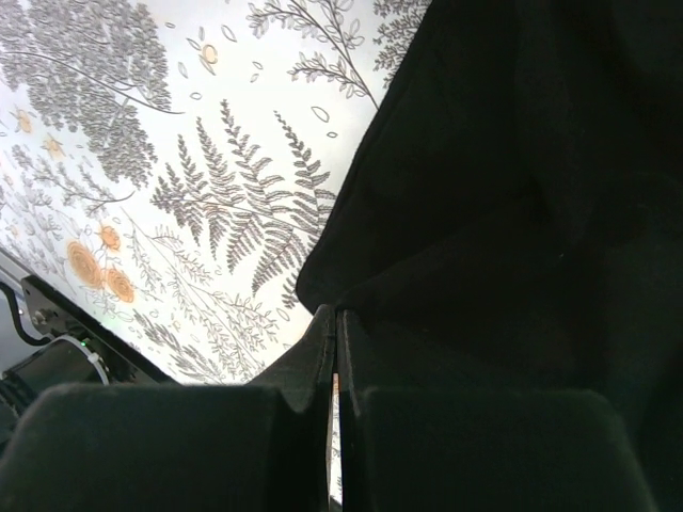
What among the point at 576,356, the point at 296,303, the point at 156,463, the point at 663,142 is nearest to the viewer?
the point at 156,463

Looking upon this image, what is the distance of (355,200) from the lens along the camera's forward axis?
169 millimetres

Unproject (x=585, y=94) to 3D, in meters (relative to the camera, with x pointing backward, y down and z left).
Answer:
(-0.117, -0.047, -0.069)

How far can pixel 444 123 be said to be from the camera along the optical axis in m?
0.141

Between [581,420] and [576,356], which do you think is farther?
[576,356]

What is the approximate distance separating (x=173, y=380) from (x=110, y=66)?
0.225 m

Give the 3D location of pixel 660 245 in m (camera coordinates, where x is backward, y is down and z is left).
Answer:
(-0.125, -0.004, -0.096)

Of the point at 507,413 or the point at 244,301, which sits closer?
the point at 507,413

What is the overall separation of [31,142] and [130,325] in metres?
0.145

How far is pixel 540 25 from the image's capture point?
0.115 metres

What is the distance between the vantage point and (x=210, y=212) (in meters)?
0.221

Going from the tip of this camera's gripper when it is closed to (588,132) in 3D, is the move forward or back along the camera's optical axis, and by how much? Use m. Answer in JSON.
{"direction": "back", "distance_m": 0.029}

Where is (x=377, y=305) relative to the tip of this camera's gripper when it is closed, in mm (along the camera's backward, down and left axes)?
(-5, -3, -14)

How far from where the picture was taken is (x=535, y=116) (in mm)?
125

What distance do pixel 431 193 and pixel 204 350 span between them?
0.199 meters

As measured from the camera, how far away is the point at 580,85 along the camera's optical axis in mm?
116

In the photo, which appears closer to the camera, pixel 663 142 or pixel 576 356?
pixel 663 142

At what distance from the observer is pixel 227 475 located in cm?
3.0

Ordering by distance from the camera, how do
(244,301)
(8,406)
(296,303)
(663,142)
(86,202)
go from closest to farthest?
(663,142) < (296,303) < (244,301) < (86,202) < (8,406)

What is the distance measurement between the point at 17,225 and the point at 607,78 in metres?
0.417

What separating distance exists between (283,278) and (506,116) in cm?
12.9

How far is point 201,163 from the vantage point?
209 millimetres

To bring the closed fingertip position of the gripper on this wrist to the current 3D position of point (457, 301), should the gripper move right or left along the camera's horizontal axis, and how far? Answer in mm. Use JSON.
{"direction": "right", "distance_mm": 44}

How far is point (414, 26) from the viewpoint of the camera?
0.135 meters

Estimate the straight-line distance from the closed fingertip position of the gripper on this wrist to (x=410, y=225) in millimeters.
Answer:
45

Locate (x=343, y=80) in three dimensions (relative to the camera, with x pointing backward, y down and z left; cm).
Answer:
(-15.4, -6.7, 0.0)

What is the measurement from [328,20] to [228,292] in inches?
6.03
